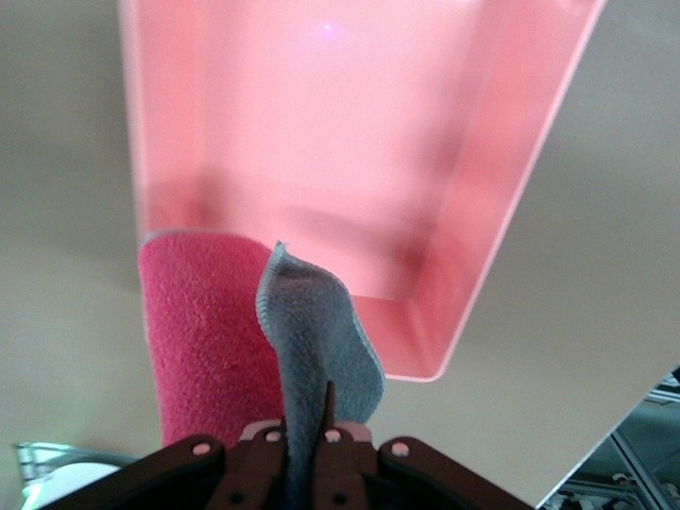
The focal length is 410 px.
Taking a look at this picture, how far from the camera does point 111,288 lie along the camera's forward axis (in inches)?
16.30

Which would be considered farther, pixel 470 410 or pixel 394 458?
pixel 470 410

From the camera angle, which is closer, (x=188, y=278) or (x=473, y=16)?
(x=188, y=278)

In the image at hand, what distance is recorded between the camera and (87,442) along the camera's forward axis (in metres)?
0.54

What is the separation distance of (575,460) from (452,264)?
0.45 m

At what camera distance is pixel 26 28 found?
0.30 metres

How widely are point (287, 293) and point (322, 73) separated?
0.23m

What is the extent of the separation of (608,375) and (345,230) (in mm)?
383

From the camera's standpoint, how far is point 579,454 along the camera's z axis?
582 millimetres

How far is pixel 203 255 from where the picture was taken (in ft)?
0.70

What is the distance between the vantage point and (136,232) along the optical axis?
15.08 inches

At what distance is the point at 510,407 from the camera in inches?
20.63

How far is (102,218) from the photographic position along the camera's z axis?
37.5 centimetres

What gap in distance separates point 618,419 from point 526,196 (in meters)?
0.38

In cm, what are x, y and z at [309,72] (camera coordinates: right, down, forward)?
(-2.6, -14.3, 31.7)

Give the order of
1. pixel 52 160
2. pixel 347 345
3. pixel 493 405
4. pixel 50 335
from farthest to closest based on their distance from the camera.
1. pixel 493 405
2. pixel 50 335
3. pixel 52 160
4. pixel 347 345

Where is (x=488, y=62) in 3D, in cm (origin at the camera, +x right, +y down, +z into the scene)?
(11.3, -15.1, 31.7)

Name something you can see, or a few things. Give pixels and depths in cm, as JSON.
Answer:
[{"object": "cloth", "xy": [230, 330], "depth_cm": 18.2}]
